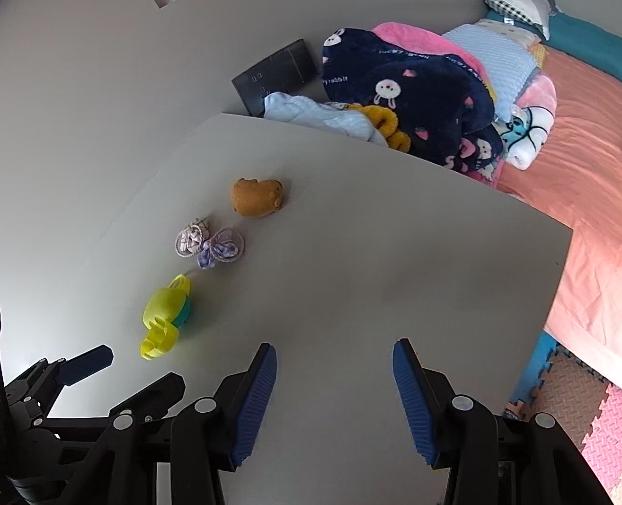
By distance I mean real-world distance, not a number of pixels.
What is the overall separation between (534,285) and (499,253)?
0.035 metres

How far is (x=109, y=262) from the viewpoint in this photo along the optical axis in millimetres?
321

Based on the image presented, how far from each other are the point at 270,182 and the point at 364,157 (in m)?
0.089

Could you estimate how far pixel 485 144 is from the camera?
0.382 m

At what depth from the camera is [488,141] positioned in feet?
1.255

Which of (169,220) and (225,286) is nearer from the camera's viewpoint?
(225,286)

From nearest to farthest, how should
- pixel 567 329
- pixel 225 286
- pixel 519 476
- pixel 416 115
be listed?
pixel 519 476
pixel 225 286
pixel 416 115
pixel 567 329

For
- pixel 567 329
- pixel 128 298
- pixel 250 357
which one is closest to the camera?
pixel 250 357

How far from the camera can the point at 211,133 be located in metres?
0.390

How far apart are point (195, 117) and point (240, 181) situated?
24.3cm

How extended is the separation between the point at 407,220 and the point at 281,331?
4.84 inches

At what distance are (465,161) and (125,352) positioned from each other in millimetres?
503

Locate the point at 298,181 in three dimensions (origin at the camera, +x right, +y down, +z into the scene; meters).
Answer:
(-0.012, -0.067, 0.269)

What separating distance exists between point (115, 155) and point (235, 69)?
0.763 ft

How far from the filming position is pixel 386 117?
0.369 m

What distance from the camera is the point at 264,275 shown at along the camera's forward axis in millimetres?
225

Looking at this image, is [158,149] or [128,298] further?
[158,149]

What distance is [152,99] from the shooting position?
335 mm

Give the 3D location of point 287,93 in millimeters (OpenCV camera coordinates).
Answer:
(-49, -298, 488)

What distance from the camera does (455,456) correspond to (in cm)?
5.3

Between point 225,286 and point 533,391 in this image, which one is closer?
point 225,286

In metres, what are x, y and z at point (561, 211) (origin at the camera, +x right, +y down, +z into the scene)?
(0.515, -0.100, 0.434)

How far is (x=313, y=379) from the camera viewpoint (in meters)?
0.172
